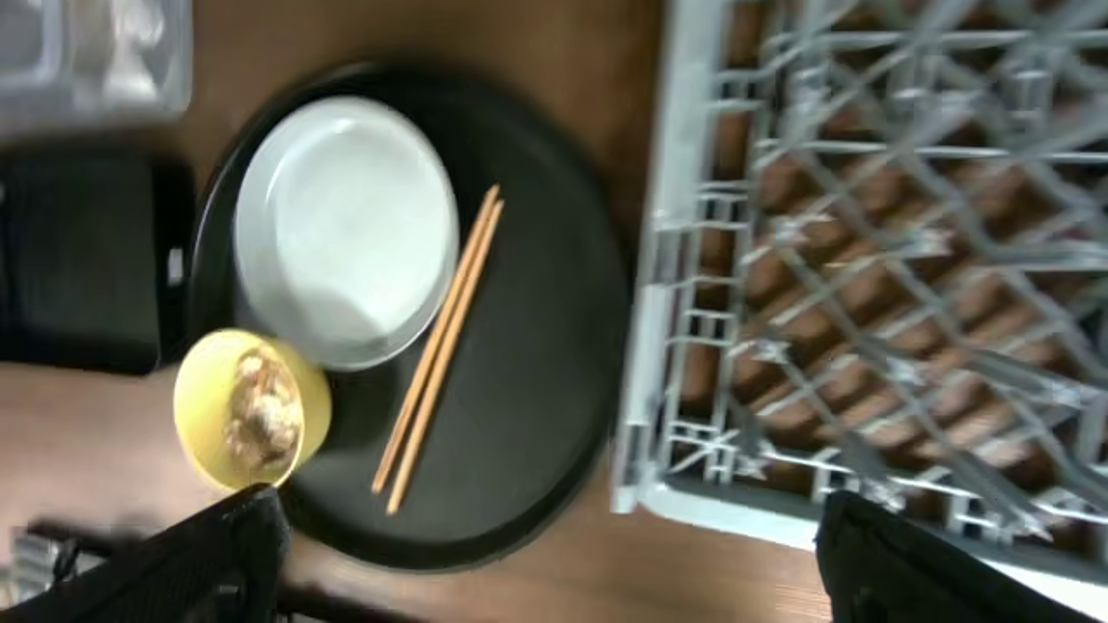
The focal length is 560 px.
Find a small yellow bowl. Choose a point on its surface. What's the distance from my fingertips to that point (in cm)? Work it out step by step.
Where the fingertips would meet: at (547, 516), depth ≈ 9.5 cm
Small yellow bowl: at (196, 407), depth ≈ 43.3 cm
Forward = object depth − fingertip depth = 43.3 − 9.5 = 33.8 cm
Right of the fingertips ≈ -27.3 cm
Down from the fingertips ≈ 4.1 cm
Total distance = √(forward² + right² + down²) = √(33.8² + (-27.3)² + 4.1²) = 43.6 cm
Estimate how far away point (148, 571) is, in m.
0.065
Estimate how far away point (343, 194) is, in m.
0.415
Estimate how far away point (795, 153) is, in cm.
30.7
